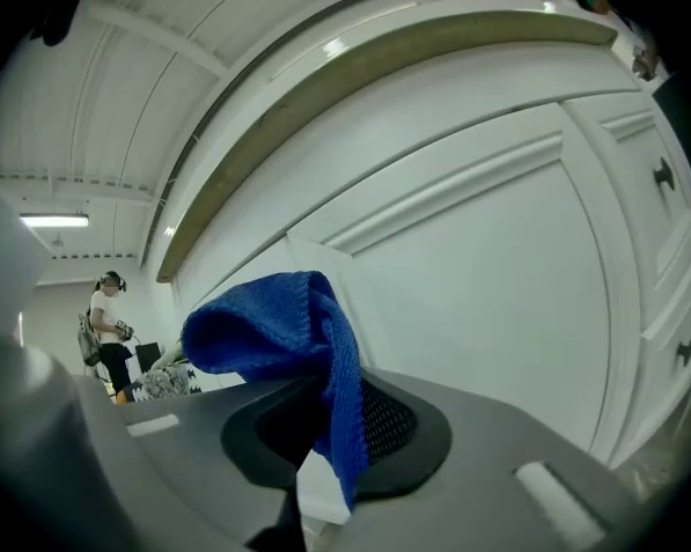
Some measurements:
In this image, is the sink cabinet seen at column 491, row 303 over 4.1 cm away from the camera? Yes or no?
Answer:
Yes.
Check which of the spot at column 288, row 374 and the spot at column 317, row 190 is farther from the camera.
Answer:
Between the spot at column 317, row 190 and the spot at column 288, row 374, the one that lies farther from the camera is the spot at column 317, row 190.
the depth at the spot at column 270, row 122?
Answer:
Along the camera's viewing axis, the spot at column 270, row 122 is 12.6 cm out.
